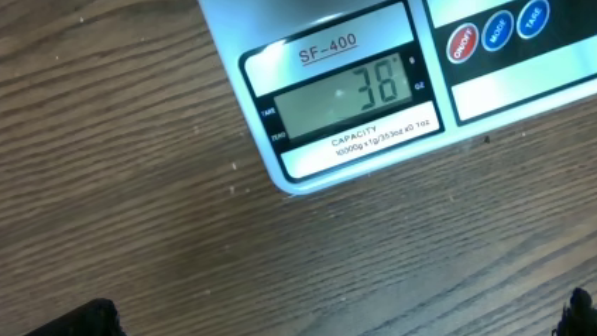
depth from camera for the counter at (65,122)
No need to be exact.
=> 8 in
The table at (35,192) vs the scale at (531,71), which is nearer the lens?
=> the scale
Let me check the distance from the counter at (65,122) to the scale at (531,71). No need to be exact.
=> 8 in
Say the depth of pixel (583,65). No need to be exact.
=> 7 in
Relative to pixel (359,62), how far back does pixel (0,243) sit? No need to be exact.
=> 2 in
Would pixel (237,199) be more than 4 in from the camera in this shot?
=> yes
